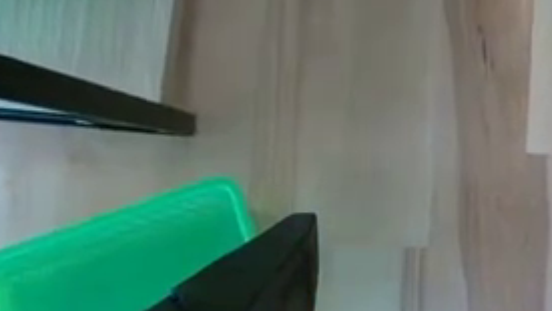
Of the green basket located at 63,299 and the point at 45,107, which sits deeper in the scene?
The green basket located at 63,299.
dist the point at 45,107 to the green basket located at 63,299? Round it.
7 inches.
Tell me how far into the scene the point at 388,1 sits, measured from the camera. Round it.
12 inches.
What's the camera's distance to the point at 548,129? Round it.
12 inches.
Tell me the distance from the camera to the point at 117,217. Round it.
11 inches.
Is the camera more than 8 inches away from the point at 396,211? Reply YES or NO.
YES.
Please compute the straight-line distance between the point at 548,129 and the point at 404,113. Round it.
3 inches.
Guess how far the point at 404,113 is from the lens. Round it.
12 inches.
